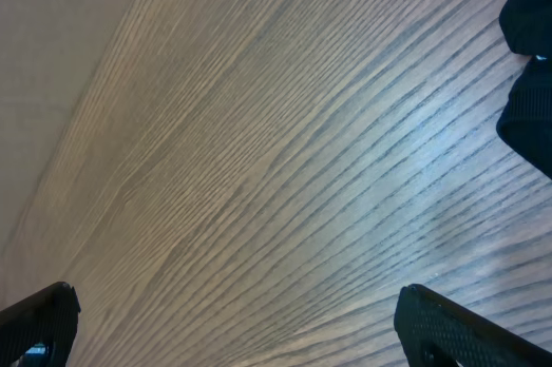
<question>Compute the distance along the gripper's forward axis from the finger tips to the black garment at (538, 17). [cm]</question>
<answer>10.3</answer>
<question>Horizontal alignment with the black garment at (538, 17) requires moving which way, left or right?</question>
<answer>right</answer>
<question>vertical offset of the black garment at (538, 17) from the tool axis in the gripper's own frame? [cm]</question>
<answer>up: 7.2</answer>
